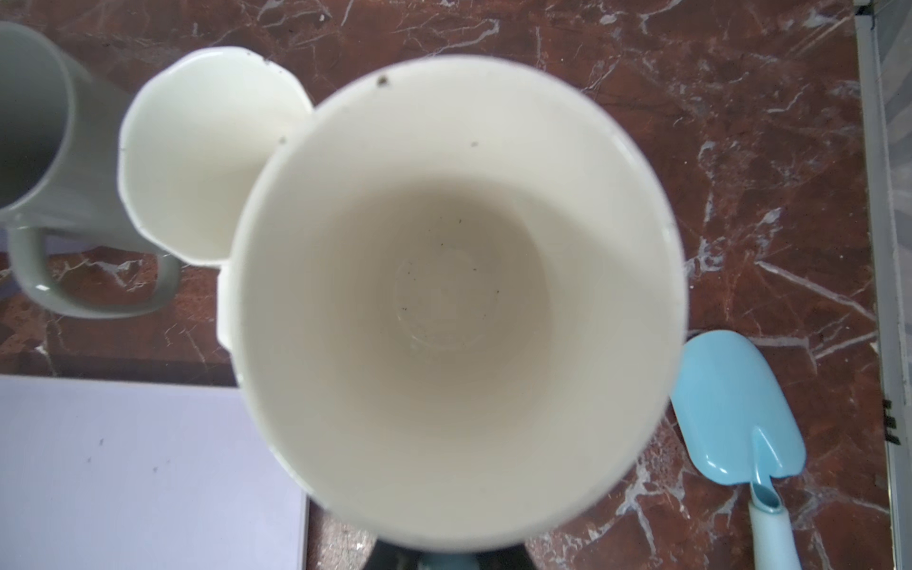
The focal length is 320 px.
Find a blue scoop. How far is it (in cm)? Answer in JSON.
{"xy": [736, 420], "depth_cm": 20.5}
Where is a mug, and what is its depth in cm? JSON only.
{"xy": [61, 109], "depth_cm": 13.2}
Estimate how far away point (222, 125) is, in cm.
15.0
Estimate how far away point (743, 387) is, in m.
0.210
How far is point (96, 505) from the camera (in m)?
0.231
